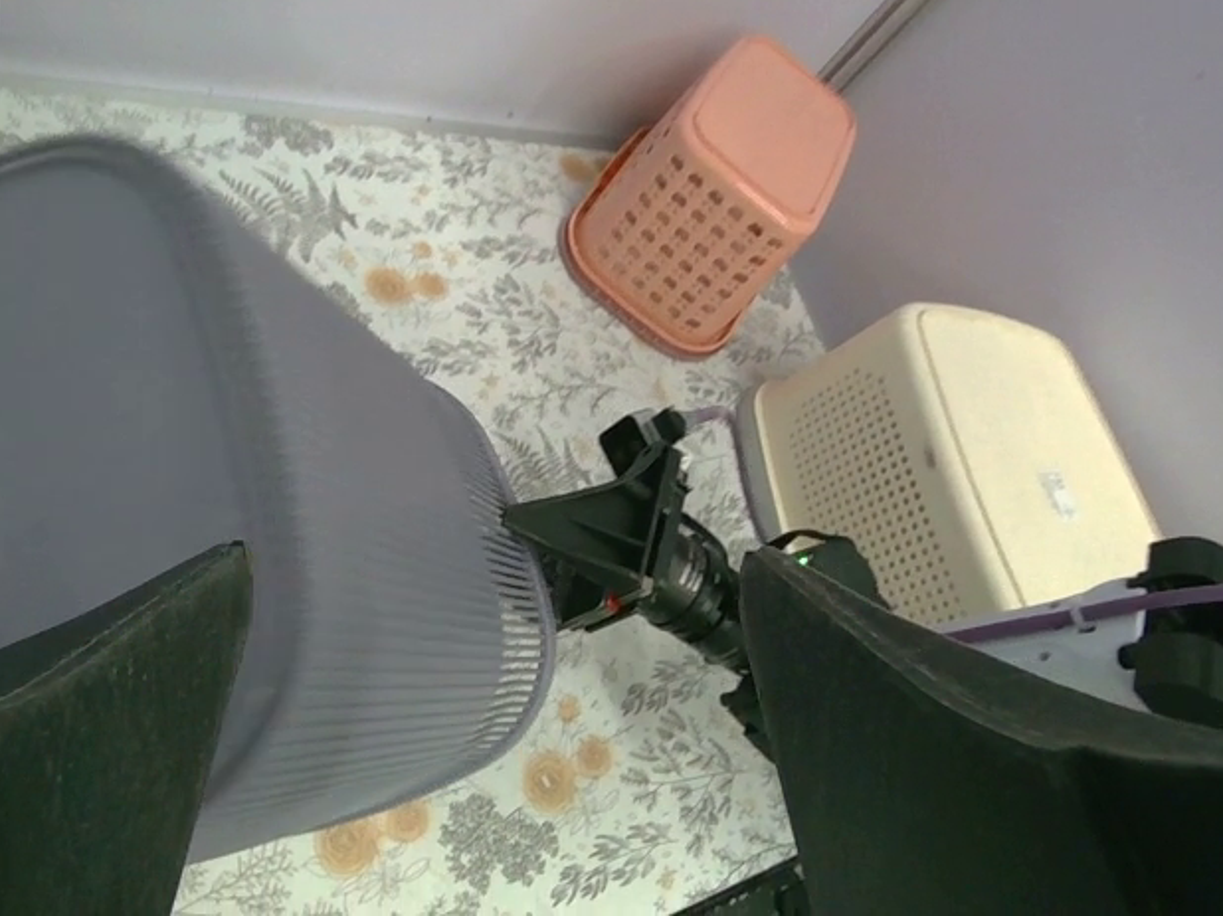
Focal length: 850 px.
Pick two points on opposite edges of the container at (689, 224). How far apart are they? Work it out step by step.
True size ~ 29.7 cm
Opposite edges: (620, 314), (808, 74)
Size in the image = sqrt((808 - 620)**2 + (314 - 74)**2) = 305 px
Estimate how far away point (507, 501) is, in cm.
46.9
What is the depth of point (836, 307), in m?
0.969
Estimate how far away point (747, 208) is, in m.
0.716
